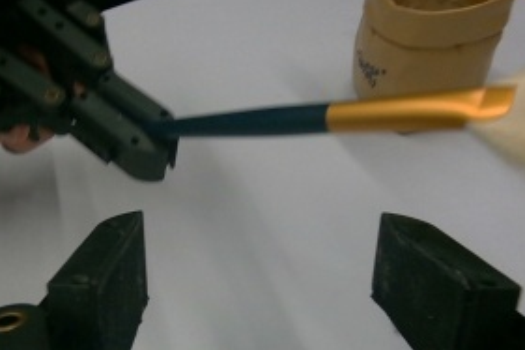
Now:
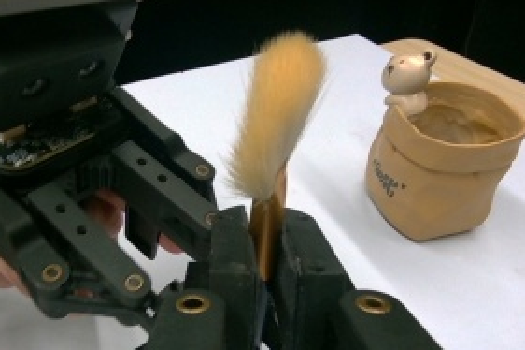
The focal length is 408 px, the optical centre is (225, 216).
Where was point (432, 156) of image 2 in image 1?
[409, 30]
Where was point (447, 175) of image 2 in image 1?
[427, 51]
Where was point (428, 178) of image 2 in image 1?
[408, 58]
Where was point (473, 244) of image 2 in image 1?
[463, 133]
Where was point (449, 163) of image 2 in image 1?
[427, 36]
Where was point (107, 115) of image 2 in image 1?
out of view
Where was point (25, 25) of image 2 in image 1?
out of view
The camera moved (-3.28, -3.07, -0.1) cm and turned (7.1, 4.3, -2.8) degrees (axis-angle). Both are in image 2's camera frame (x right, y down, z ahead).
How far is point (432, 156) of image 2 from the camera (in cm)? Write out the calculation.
Same point in image 1: (409, 30)
Lens distortion: small
Corrected for the turn = (409, 30) rotated by (-7.1, -4.3, 2.8) degrees = (373, 100)
Parallax in x = 373 − 432 = -59 px
Pixels from centre = 373 − 225 = 148 px
Depth = (focal length × move right − pixels from centre × move ahead) / parallax = (408 × (-3.28) − 148 × (-0.1)) / (-59) = (-1338.24 − (-14.8)) / (-59) = -1323.44 / (-59) = 22.4 cm
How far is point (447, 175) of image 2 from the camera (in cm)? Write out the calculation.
Same point in image 1: (427, 51)
Lens distortion: small
Corrected for the turn = (427, 51) rotated by (-7.1, -4.3, 2.8) degrees = (389, 120)
Parallax in x = 389 − 447 = -58 px
Pixels from centre = 389 − 225 = 164 px
Depth = (focal length × move right − pixels from centre × move ahead) / parallax = (408 × (-3.28) − 164 × (-0.1)) / (-58) = (-1338.24 − (-16.4)) / (-58) = -1321.84 / (-58) = 22.8 cm
